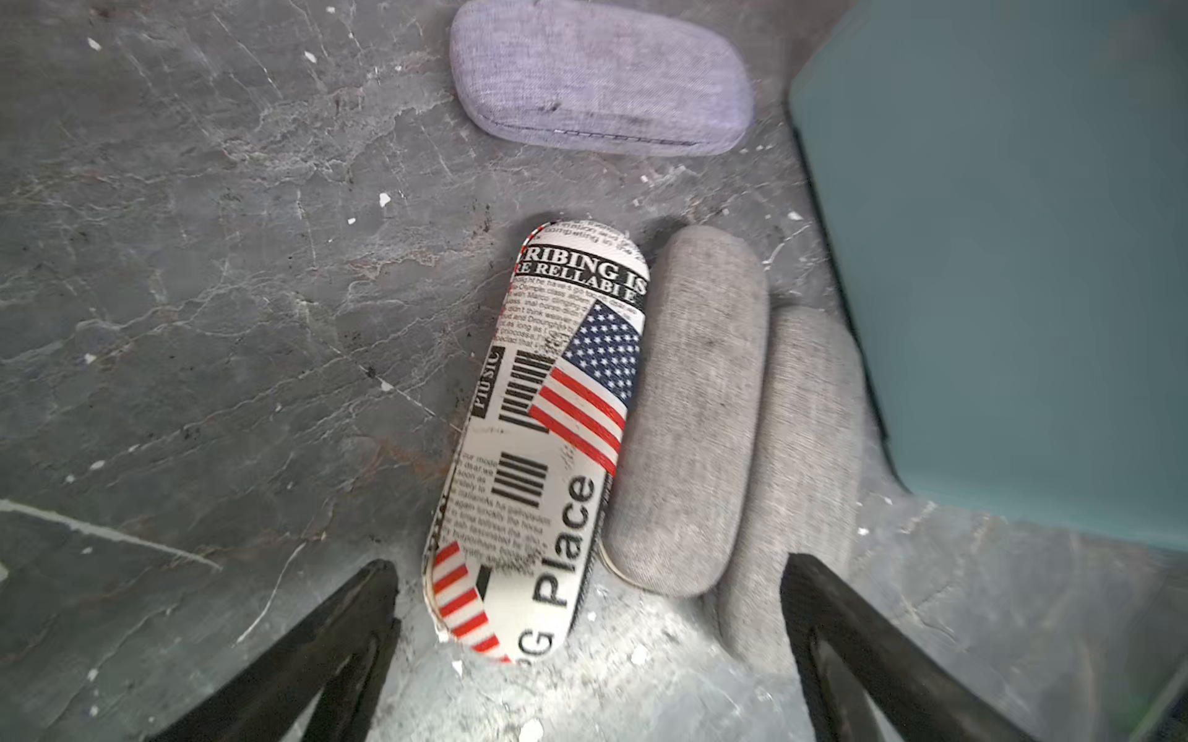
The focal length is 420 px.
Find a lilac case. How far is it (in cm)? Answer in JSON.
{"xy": [598, 76], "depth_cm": 19.1}
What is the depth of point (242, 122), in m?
0.173
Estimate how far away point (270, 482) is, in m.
0.153
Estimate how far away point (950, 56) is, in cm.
18.1
